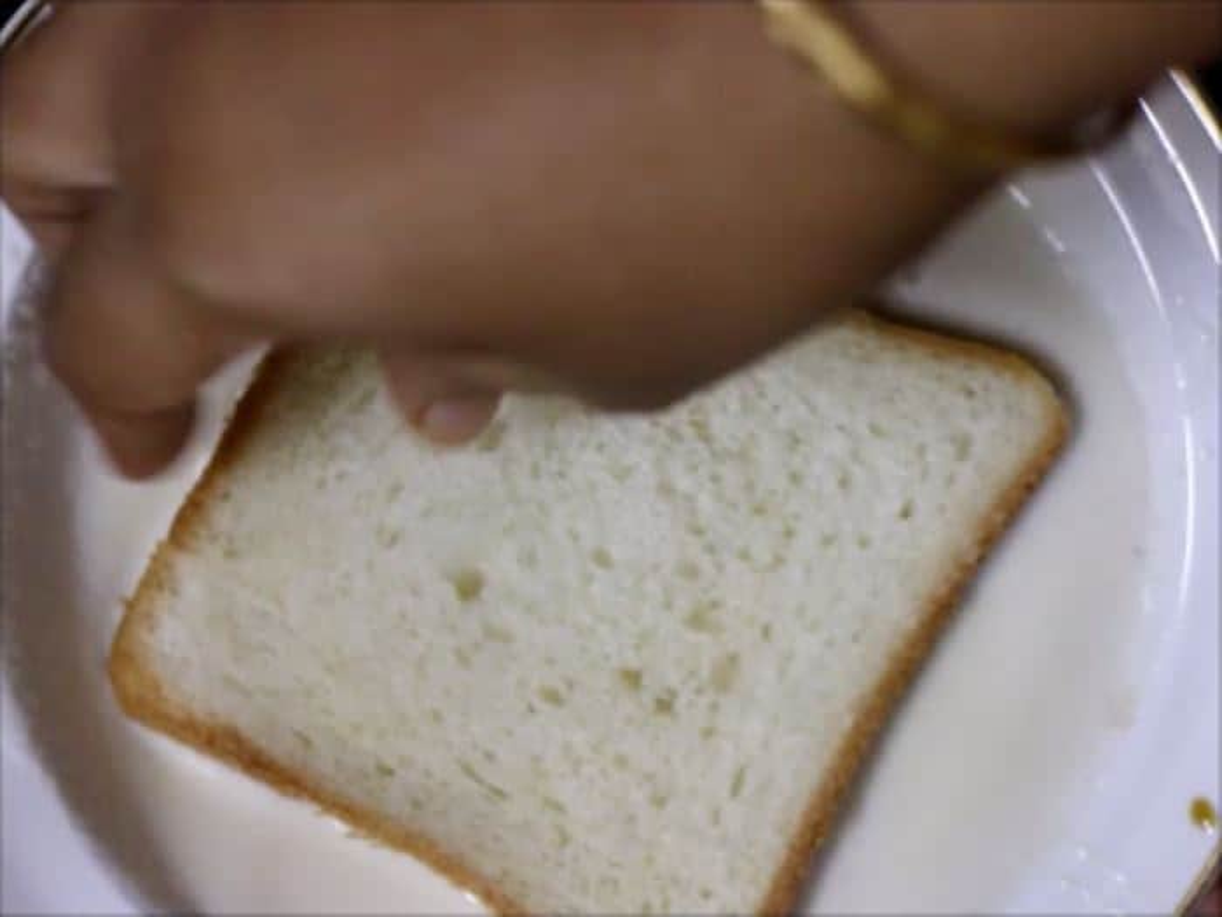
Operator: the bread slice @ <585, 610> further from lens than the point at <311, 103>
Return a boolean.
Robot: True
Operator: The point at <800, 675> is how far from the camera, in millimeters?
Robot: About 318 millimeters.
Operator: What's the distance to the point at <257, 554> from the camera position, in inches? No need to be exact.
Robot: About 12 inches.
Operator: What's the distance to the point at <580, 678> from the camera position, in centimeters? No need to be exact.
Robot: About 32 centimeters.
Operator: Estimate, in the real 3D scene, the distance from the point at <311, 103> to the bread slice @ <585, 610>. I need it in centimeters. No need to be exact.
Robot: About 12 centimeters.
